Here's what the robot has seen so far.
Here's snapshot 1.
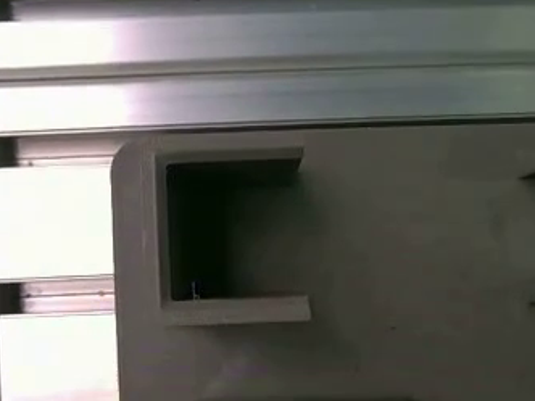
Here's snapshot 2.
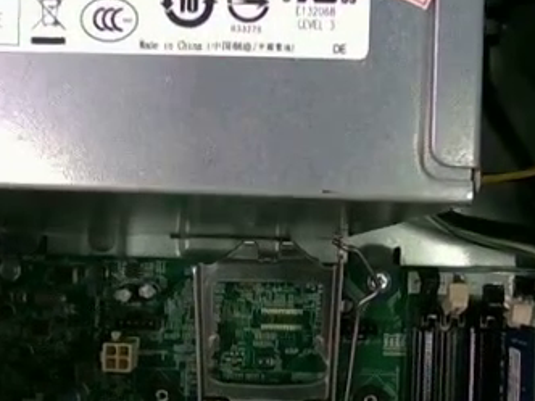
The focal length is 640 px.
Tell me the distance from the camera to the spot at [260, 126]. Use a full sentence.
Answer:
In this image, the depth of the spot at [260, 126] is roughly 3.5 inches.
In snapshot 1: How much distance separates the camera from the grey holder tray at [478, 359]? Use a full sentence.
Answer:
The z-distance from the camera to the grey holder tray at [478, 359] is 6.5 inches.
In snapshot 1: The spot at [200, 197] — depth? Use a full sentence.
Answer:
The spot at [200, 197] has a depth from the camera of 6.6 inches.
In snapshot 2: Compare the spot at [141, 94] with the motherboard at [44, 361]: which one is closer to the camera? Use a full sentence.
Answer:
Out of the spot at [141, 94] and the motherboard at [44, 361], closest to the camera is the spot at [141, 94].
